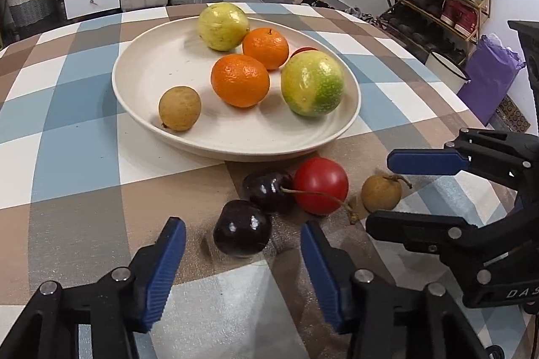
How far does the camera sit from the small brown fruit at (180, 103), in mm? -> 197 mm.
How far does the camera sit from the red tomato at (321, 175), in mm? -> 168 mm.
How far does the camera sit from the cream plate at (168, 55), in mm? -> 288 mm.
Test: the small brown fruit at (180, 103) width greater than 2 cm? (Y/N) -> Y.
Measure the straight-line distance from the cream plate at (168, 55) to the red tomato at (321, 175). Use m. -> 0.229 m.
